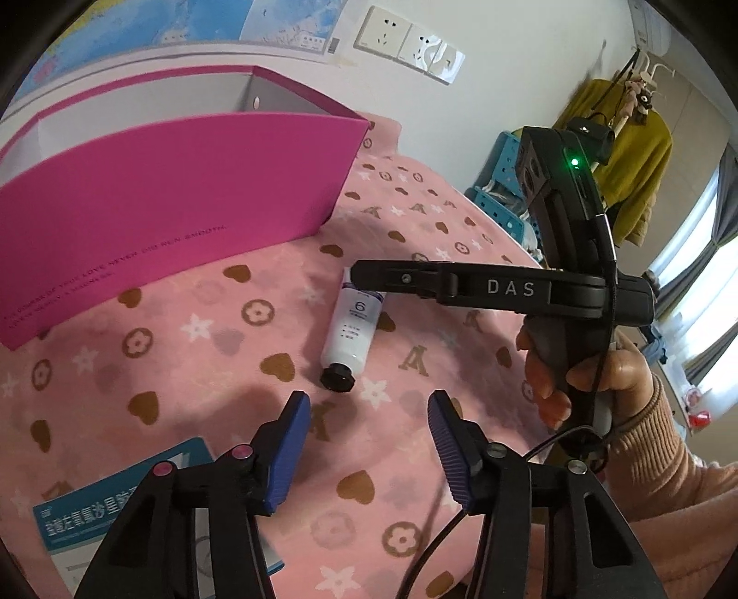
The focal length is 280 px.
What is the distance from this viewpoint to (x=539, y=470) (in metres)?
0.07

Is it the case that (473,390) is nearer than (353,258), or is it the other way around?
(473,390)

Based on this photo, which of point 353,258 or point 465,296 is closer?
point 465,296

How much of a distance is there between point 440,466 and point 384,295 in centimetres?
12.3

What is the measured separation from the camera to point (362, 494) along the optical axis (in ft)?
0.40

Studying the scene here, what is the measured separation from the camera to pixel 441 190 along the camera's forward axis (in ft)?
1.32

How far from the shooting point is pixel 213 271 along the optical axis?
0.561 feet

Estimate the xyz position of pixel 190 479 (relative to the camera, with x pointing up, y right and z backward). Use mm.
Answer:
(-47, -54, -64)

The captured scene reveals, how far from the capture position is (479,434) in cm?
8.5

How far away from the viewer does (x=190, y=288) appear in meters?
0.16

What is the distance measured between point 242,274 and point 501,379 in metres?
0.20

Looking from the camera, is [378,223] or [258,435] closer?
[258,435]

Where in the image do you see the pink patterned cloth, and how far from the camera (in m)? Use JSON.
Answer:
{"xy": [221, 349], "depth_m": 0.142}

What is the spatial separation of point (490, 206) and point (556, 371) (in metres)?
0.79

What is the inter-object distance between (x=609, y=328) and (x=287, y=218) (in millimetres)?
217

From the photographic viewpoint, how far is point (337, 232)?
24.0 cm

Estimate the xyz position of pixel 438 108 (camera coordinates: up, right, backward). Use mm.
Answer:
(463, 146, -467)

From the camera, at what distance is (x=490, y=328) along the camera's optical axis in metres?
0.23
